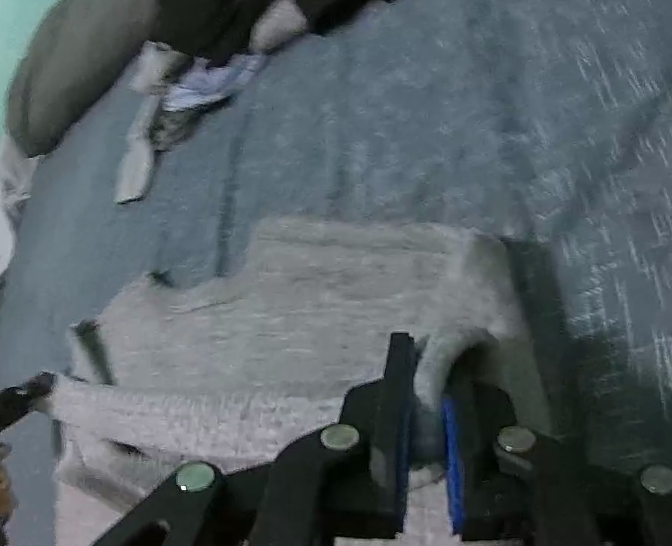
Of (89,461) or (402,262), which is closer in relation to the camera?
(402,262)

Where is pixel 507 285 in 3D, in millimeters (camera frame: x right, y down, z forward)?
(56, 5, 144)

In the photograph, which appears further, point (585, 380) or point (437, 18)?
point (437, 18)

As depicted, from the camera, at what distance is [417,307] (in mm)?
179

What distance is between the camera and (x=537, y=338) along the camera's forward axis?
165 millimetres

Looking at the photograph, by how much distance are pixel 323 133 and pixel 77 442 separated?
0.356m

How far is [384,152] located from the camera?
9.89 inches

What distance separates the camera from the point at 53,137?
3.192 feet

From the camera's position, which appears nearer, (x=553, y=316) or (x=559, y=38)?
(x=553, y=316)

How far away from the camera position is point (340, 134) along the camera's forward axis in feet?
0.927

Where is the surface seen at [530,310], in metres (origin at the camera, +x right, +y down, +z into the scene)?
(0.076, 0.016, 0.171)

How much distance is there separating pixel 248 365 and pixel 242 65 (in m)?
0.287

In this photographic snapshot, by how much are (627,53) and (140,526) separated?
24.1 centimetres

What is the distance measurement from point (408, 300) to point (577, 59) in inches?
5.61

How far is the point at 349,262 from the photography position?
22.4 cm

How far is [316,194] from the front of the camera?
0.278 m

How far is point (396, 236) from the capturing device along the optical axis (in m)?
0.208

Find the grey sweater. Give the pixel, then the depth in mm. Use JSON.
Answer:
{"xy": [306, 316], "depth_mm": 234}
